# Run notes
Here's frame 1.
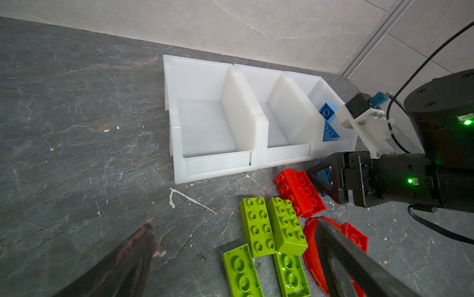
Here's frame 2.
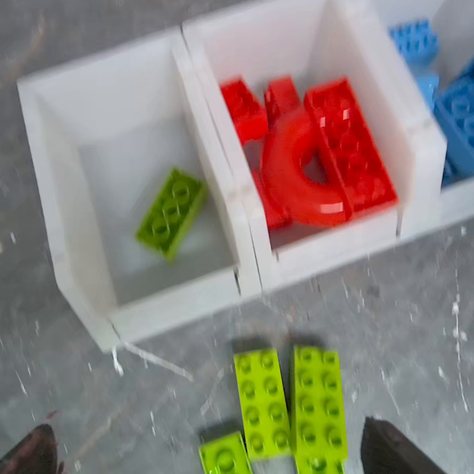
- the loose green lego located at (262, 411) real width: 1.2 in.
